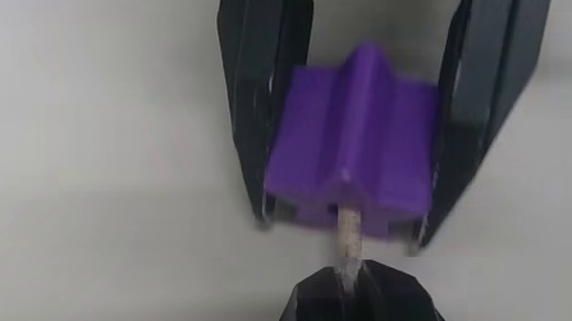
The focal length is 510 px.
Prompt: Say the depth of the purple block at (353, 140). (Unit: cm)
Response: 9.1

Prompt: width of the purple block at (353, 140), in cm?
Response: 3.0

